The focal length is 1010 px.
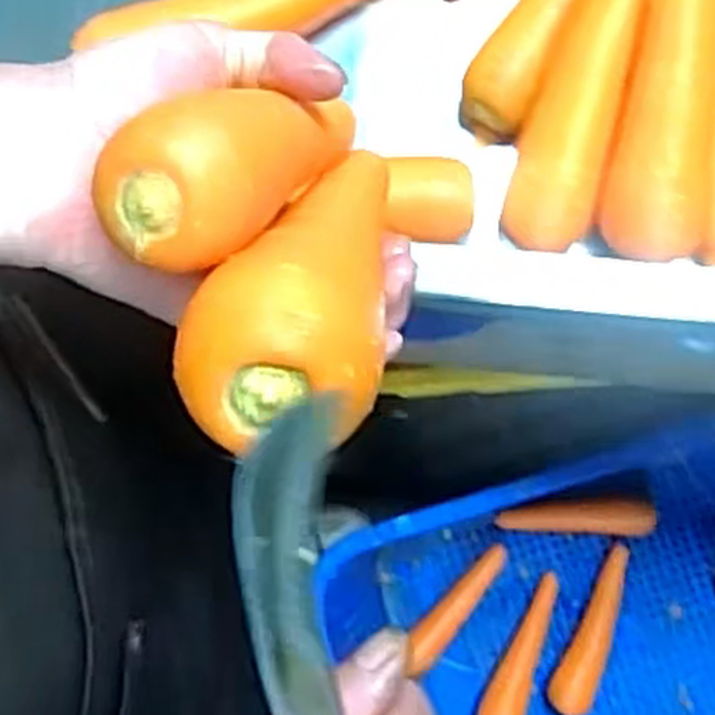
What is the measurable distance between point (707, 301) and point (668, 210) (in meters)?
0.049

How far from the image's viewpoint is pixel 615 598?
1219mm

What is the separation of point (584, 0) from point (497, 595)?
0.899m

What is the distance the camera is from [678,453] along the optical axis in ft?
3.936

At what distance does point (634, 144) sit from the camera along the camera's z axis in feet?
1.411

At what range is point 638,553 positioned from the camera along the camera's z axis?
121.9 centimetres

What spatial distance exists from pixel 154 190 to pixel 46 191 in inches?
1.84

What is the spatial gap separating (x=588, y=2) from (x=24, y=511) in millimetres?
311

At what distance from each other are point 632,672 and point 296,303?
1.085 metres

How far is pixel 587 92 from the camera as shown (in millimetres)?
439

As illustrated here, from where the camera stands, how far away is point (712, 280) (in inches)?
17.73

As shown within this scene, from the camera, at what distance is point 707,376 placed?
0.821 m

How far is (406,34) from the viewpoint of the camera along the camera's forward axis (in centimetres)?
73.3

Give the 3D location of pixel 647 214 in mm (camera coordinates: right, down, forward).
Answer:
(129, -64, 436)

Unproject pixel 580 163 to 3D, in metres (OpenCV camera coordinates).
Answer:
(0.102, -0.089, 0.447)

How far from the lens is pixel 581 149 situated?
17.53 inches

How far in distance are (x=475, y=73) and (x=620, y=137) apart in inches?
3.05

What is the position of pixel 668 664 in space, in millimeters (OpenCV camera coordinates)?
(358, 340, 1212)
